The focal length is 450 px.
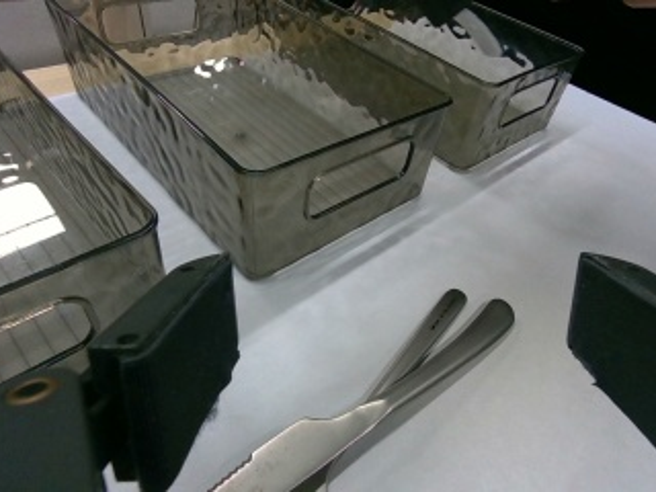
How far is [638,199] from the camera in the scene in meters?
0.353

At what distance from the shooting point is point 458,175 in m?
0.350

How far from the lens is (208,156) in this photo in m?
0.226

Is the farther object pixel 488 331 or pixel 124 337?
pixel 488 331

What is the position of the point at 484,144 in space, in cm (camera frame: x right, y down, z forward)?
(12.6, -8.1, 34.7)

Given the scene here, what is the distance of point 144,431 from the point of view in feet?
0.221

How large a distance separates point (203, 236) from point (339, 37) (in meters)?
0.178

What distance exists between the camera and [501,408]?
21.2 centimetres

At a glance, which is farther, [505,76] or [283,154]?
[505,76]

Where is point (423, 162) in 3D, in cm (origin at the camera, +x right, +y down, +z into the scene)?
(6.5, -5.6, 29.7)

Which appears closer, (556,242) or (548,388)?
(548,388)

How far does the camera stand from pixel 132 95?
27.4cm

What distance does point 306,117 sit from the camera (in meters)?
0.384

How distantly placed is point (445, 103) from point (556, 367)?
16.7 cm

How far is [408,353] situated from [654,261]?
0.211m

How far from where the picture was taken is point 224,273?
0.092 meters

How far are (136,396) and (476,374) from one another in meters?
0.196

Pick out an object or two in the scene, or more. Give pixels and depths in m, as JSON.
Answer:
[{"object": "utensil handles", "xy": [439, 320], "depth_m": 0.245}, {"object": "steel knife", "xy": [345, 431], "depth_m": 0.190}]
